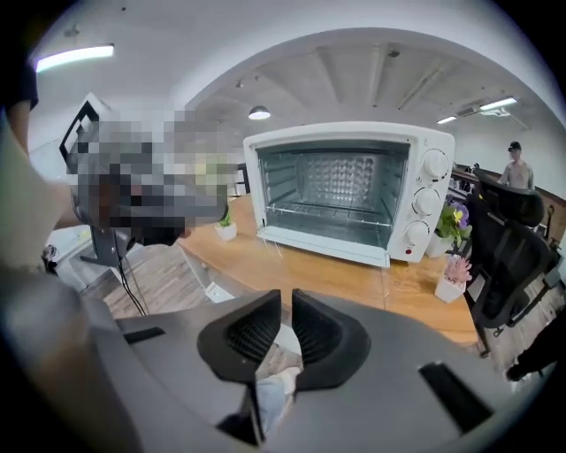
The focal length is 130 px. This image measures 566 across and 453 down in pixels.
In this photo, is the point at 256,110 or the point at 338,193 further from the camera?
the point at 256,110

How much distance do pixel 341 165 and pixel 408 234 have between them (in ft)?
1.046

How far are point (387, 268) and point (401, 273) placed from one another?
3.1cm

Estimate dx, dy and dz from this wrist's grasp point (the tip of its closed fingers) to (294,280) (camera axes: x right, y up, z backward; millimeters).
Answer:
(23, -52, -144)

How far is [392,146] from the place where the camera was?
0.179m

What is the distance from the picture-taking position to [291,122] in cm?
442.5

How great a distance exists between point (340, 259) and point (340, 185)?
0.291 metres

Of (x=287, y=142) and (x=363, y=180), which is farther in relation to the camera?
(x=363, y=180)

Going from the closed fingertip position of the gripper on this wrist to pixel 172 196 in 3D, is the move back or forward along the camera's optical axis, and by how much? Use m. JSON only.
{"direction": "back", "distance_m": 0.022}

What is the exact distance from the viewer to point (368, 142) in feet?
0.634

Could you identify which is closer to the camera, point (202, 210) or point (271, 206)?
point (202, 210)

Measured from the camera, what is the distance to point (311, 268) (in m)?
0.274

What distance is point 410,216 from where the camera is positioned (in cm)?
18.8

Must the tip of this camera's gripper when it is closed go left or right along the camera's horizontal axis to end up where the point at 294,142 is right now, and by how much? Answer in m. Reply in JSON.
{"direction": "right", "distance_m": 0.024}

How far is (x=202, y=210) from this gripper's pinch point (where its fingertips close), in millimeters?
94

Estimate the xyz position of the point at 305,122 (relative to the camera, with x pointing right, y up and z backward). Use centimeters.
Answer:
(73.4, 401.7, -439.8)

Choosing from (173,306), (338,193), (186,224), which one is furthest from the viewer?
(173,306)

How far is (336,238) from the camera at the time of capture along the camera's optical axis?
0.320 meters

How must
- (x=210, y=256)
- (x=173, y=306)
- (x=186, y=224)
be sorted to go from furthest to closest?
(x=173, y=306)
(x=210, y=256)
(x=186, y=224)

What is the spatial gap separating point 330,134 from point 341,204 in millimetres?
322

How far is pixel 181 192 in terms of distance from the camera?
0.088m

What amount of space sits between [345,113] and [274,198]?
565.8 cm

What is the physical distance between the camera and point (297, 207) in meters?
0.523

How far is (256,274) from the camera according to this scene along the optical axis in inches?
10.61

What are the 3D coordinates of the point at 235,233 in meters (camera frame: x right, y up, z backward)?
(-0.160, -0.022, -0.406)

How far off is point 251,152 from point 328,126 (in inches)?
7.14

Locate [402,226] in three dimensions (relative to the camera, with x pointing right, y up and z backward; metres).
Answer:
(0.217, 0.000, -0.204)
